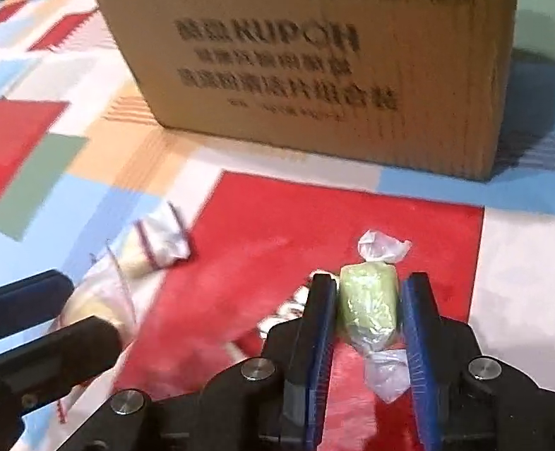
**Tell me the distance from the camera to the surface at (x=57, y=58).
Options: 878 mm | 472 mm | 1635 mm**
472 mm

**What is the true 3D distance from the surface at (x=154, y=331) to the surface at (x=57, y=58)?
Options: 829 mm | 1639 mm | 419 mm | 3241 mm**
419 mm

**Estimate the distance between the camera and the surface at (x=371, y=377).
Options: 219 mm | 113 mm**
113 mm

**What depth would a depth sensor at the camera report for the surface at (x=432, y=207)?
Options: 217 mm | 149 mm**
217 mm

**Is the surface at (x=203, y=365) less than 300 mm from the camera?
Options: No | Yes**
Yes

**Is the surface at (x=471, y=43) farther from the camera than the surface at (x=524, y=153), or is it the other way around?
Options: the surface at (x=524, y=153) | the surface at (x=471, y=43)**
the surface at (x=524, y=153)

**Depth of the surface at (x=154, y=331) from the viewer?
Options: 59 mm | 113 mm | 219 mm**
219 mm

